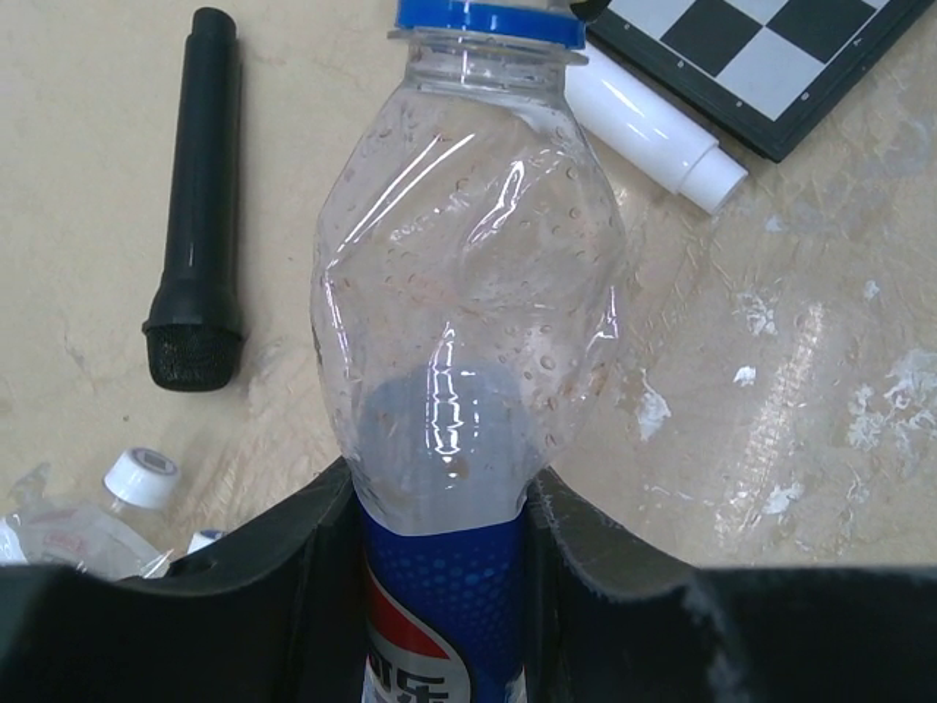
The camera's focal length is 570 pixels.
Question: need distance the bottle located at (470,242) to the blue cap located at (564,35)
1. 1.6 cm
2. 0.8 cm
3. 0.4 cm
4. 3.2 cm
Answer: 4

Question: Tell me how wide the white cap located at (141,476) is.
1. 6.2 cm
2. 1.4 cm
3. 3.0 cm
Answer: 3

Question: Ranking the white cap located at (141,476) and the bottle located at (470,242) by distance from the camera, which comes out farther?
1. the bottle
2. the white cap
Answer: 2

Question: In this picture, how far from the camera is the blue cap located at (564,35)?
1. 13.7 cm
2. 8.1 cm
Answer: 2

